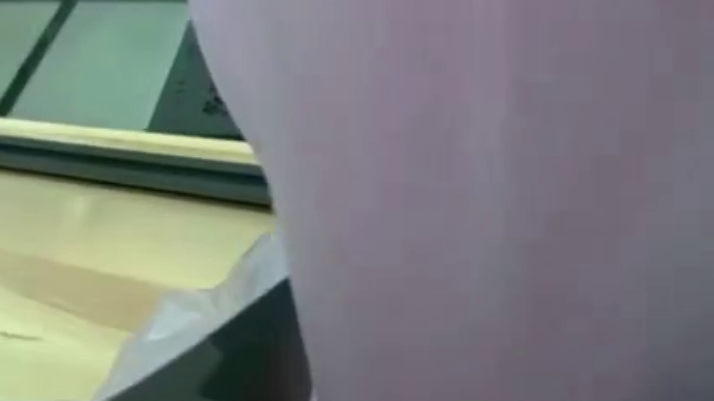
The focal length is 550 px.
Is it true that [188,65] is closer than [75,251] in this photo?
No

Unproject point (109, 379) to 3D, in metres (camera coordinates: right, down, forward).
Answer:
(-0.129, 0.093, 0.283)

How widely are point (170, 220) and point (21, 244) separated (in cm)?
10.7

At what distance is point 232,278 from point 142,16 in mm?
1624

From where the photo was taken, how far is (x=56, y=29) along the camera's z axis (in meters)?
1.73

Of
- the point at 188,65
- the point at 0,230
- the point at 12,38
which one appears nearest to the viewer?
the point at 0,230

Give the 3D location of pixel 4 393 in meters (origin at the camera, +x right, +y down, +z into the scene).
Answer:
(-0.194, 0.106, 0.297)

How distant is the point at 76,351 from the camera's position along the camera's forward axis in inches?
11.72

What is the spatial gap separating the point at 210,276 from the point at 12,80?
1.74 meters

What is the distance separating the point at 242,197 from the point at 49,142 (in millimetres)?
155

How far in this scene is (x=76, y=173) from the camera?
0.35 m

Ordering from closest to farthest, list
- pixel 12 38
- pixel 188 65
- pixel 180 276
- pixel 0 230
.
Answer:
pixel 180 276 < pixel 0 230 < pixel 188 65 < pixel 12 38

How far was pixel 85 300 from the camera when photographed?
1.020ft

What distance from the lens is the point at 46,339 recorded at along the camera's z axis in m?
0.31

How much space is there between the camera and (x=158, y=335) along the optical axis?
0.936 ft

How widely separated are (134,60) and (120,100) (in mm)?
147

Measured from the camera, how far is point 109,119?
148.4 centimetres

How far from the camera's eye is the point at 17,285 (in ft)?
1.08

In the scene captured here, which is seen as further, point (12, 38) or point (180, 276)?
point (12, 38)

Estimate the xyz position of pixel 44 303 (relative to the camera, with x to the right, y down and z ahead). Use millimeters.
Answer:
(-183, 60, 317)

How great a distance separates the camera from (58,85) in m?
1.60

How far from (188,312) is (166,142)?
11.3cm
